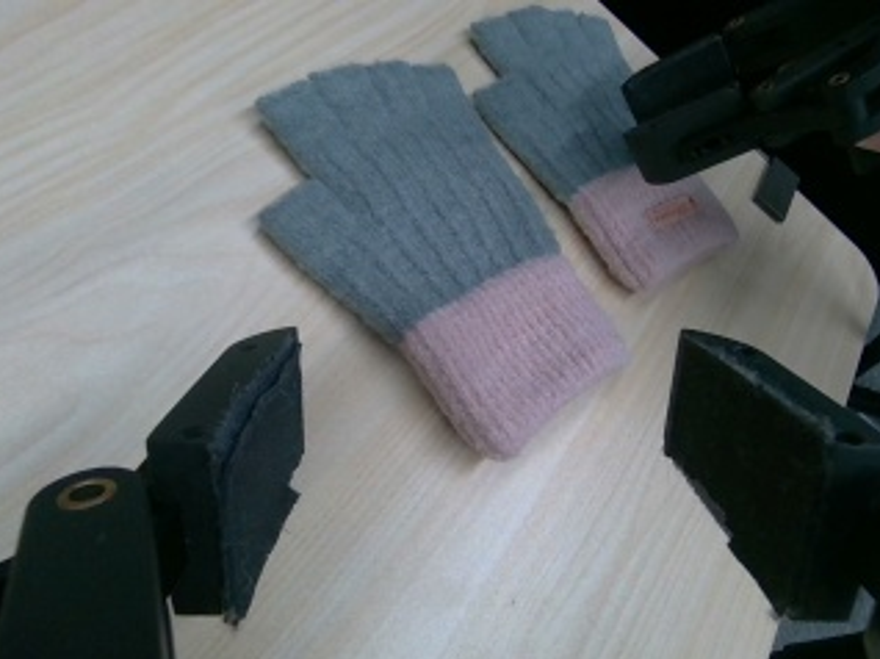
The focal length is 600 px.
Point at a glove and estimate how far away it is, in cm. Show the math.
Position in the image: (410, 228)
Edges: (310, 77), (534, 431)
Size in the image = √((534 − 310)² + (431 − 77)²) = 419 px
True size ≈ 15.4 cm
Depth = focal length × true size / size in the image = 600 × 15.4 / 419 = 22.1 cm
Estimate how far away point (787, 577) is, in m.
0.074
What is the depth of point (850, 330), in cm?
31.2
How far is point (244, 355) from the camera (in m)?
0.092
